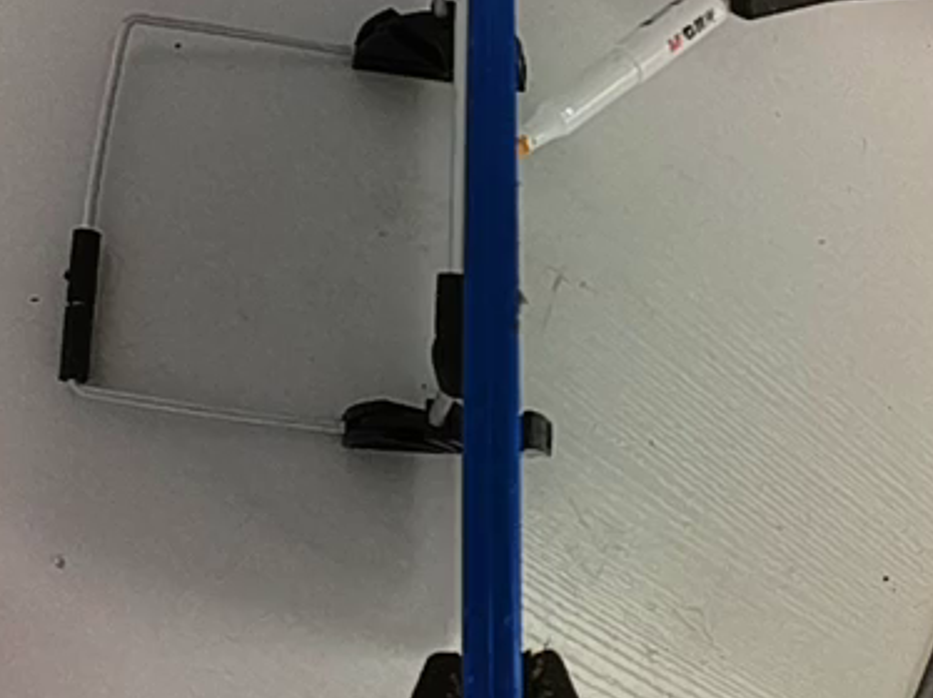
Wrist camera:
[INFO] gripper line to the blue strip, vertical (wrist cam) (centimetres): up by 2.5
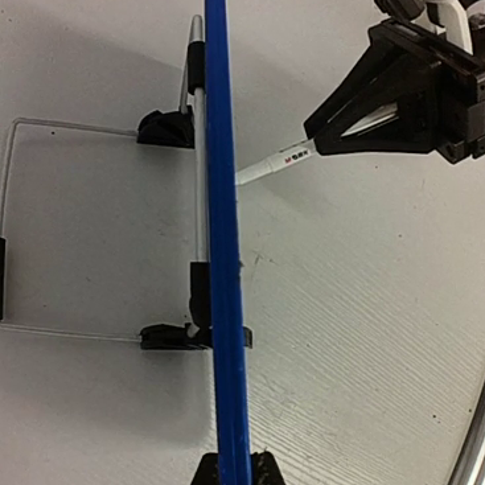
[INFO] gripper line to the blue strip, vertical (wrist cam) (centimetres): up by 4.4
